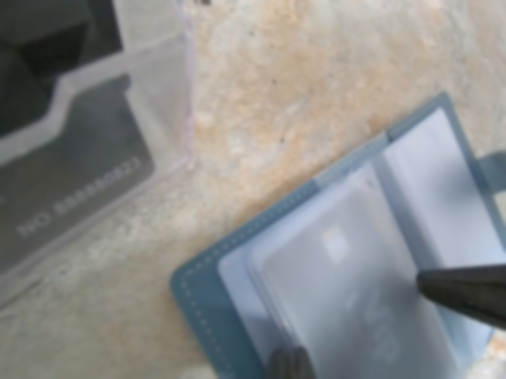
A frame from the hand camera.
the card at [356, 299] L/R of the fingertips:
right
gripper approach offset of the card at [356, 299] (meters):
0.019
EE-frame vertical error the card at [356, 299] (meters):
up: 0.005
